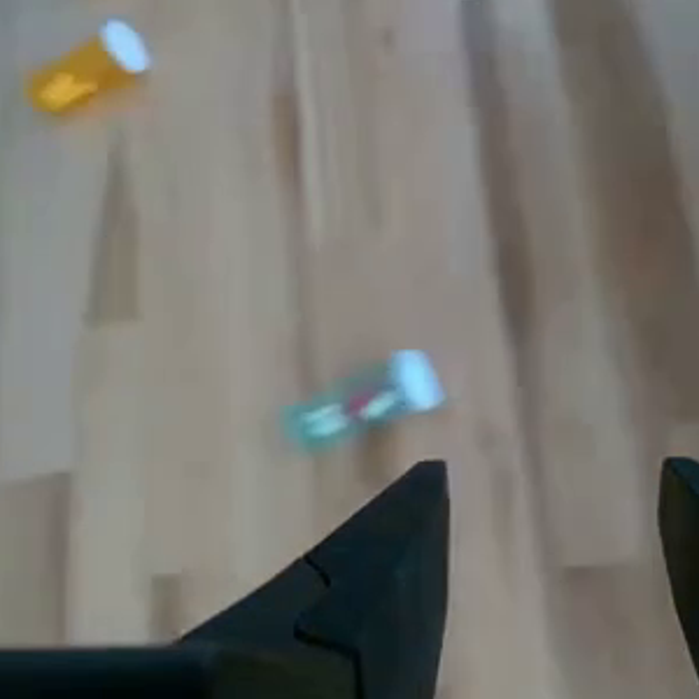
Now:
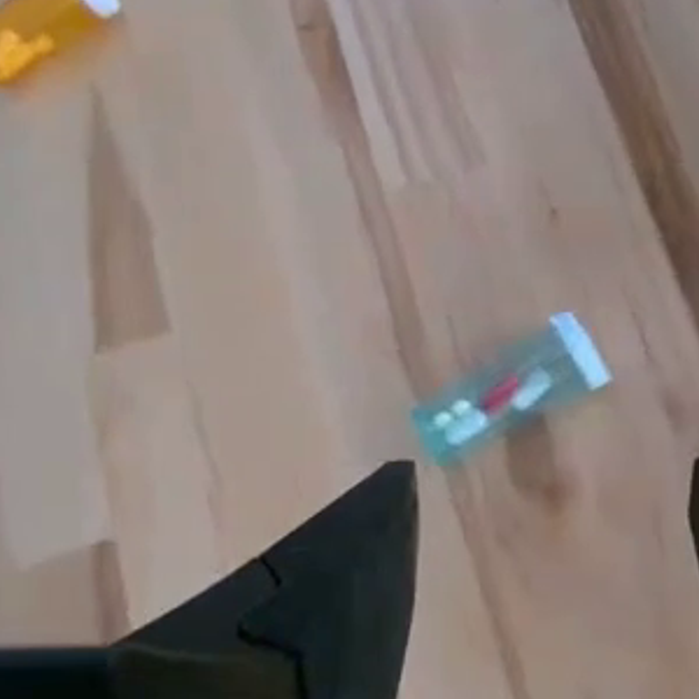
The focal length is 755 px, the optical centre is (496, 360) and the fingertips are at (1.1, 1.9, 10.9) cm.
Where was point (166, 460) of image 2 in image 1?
[120, 417]
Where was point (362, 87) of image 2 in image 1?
[309, 155]
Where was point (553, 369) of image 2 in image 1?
[394, 390]
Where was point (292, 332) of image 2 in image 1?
[223, 334]
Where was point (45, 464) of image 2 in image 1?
[35, 408]
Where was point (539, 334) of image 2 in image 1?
[392, 363]
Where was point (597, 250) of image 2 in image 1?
[453, 305]
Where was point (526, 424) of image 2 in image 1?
[374, 430]
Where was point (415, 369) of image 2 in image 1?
[306, 376]
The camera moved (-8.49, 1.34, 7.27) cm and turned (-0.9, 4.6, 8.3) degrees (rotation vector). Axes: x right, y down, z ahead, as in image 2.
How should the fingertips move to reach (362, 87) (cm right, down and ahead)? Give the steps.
Match in image 1: (309, 155)
Lens distortion: small
With the camera's turn undone = (309, 155) rotated by (0.9, -4.6, -8.3) degrees = (213, 171)
Parallax in x = 213 - 362 = -149 px
Pixels from centre = 213 - 496 = -283 px
Depth = (focal length · move right - pixels from centre · move ahead) / parallax = (755 · (-8.49) - (-283) · 7.27) / (-149) = (-6409.95 - (-2057.41)) / (-149) = -4352.54 / (-149) = 29.2 cm
Right of the camera = (x - centre x) · depth / focal length = (362 - 496) · 29.2 / 755 = -5.2 cm
Down from the camera = (y - centre y) · depth / focal length = (87 - 360) · 29.2 / 755 = -10.6 cm
From the fingertips = (right, down, depth) - fingertips = (-5.2, -10.6, 29.2) - (1.1, 1.9, 10.9) = (-6.3, -12.5, 18.3) cm
Between the fingers? no
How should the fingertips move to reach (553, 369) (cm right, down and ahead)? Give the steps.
Match in image 1: (394, 390)
Lens distortion: small
With the camera's turn undone = (394, 390) rotated by (0.9, -4.6, -8.3) degrees = (336, 398)
Parallax in x = 336 - 553 = -217 px
Pixels from centre = 336 - 496 = -160 px
Depth = (focal length · move right - pixels from centre · move ahead) / parallax = (755 · (-8.49) - (-160) · 7.27) / (-217) = (-6409.95 - (-1163.2)) / (-217) = -5246.75 / (-217) = 24.2 cm
Right of the camera = (x - centre x) · depth / focal length = (553 - 496) · 24.2 / 755 = 1.8 cm
Down from the camera = (y - centre y) · depth / focal length = (369 - 360) · 24.2 / 755 = 0.3 cm
From the fingertips = (right, down, depth) - fingertips = (1.8, 0.3, 24.2) - (1.1, 1.9, 10.9) = (0.7, -1.6, 13.3) cm
Between the fingers? no
